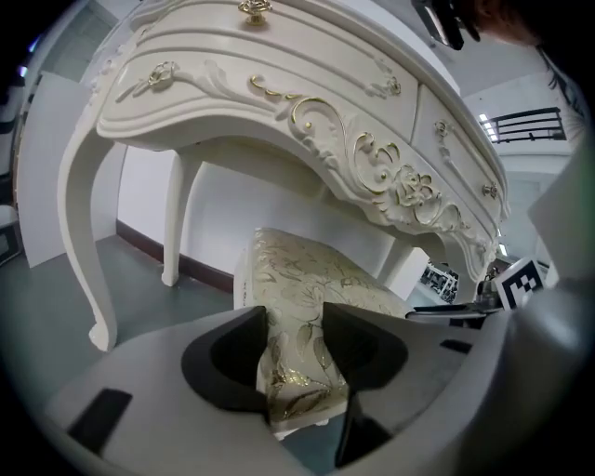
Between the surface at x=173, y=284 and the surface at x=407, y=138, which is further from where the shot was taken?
The surface at x=173, y=284.
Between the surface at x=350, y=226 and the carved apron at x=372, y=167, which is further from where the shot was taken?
The surface at x=350, y=226.
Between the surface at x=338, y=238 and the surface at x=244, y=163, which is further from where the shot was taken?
The surface at x=338, y=238.
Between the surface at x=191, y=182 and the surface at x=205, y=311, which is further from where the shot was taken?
The surface at x=205, y=311.
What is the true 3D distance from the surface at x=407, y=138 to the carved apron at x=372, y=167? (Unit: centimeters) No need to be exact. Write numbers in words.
Seven centimetres.
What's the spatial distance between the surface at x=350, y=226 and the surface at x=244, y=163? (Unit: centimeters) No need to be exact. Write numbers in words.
Forty-six centimetres.
